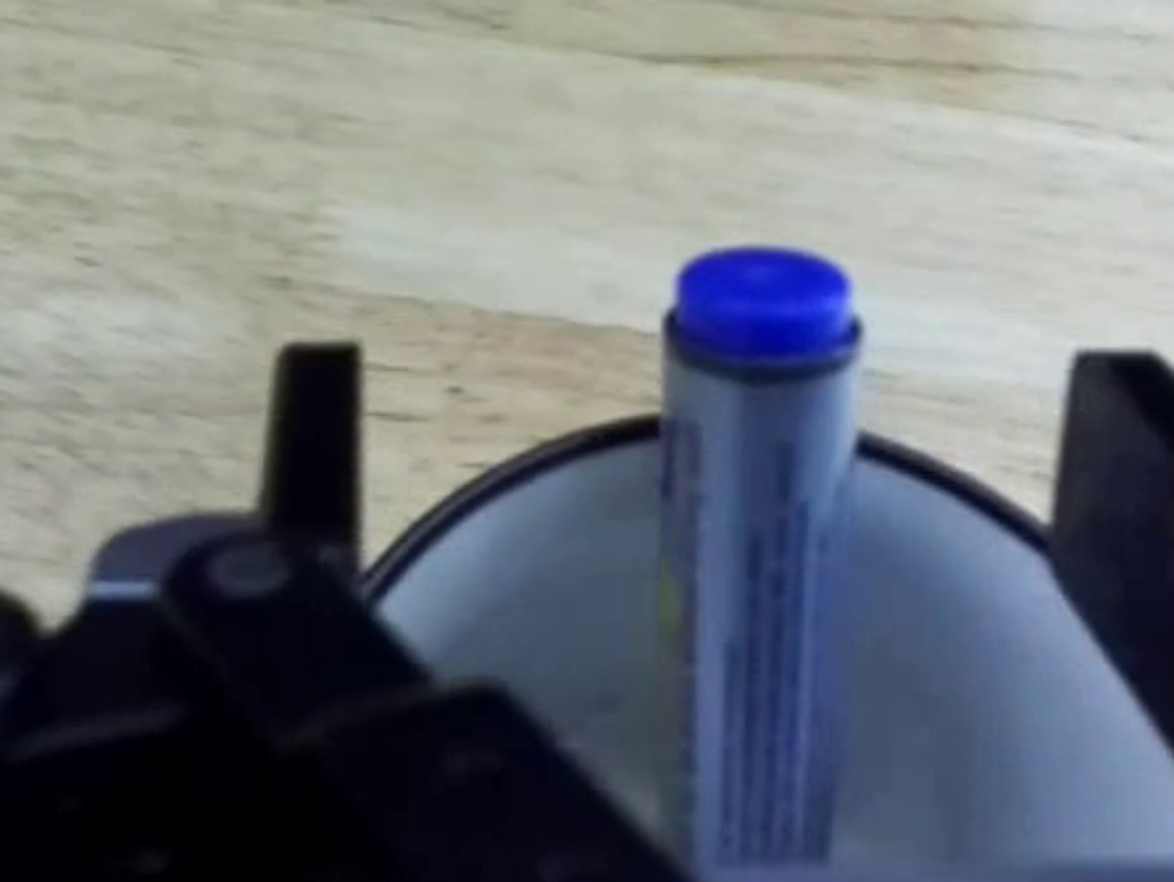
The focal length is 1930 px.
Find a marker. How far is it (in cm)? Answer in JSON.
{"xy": [756, 343], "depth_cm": 17.3}
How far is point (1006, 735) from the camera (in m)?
0.189
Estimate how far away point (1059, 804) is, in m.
0.186
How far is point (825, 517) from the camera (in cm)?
18.0
